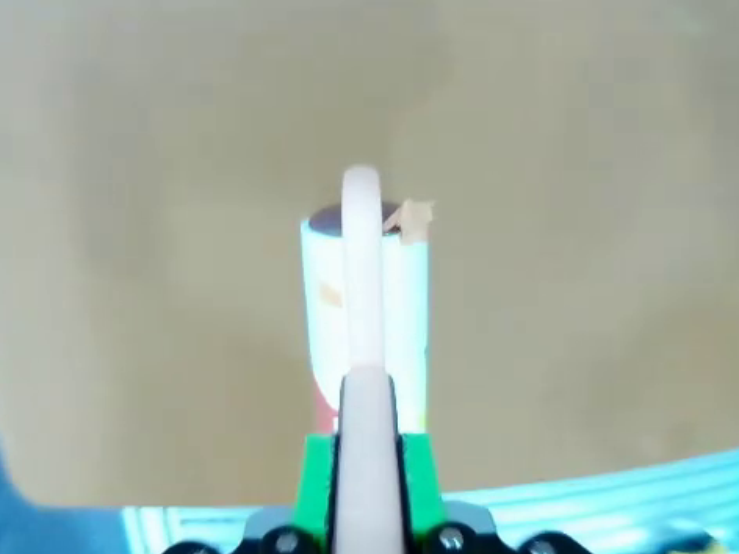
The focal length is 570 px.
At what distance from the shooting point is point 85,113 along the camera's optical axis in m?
0.345

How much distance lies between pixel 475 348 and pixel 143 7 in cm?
33.4

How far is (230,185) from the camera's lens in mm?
365

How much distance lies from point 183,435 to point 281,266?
148 millimetres

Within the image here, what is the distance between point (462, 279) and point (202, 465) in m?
0.238

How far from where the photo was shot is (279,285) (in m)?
0.381

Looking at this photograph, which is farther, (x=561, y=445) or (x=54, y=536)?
(x=54, y=536)

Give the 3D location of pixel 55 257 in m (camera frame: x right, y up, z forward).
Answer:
(-0.222, 0.017, 0.362)

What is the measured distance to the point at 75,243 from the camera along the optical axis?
0.361 meters

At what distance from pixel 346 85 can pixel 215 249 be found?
0.140 m

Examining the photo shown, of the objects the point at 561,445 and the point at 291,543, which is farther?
the point at 561,445

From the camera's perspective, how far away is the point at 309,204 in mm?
373

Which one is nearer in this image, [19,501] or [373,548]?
[373,548]

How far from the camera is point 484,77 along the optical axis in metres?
0.365

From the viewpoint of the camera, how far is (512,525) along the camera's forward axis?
0.516 m

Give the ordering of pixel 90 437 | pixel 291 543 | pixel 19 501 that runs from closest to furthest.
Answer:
pixel 291 543 → pixel 90 437 → pixel 19 501

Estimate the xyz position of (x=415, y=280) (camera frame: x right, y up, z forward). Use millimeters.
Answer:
(15, -1, 182)

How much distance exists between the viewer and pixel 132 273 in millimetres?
370

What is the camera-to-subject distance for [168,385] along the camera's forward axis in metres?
0.387

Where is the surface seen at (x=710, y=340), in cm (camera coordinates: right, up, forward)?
(28.9, -4.9, 42.1)

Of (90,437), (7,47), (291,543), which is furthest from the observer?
(90,437)

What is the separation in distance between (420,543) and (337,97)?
0.307 meters

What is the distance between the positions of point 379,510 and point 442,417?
30.6cm
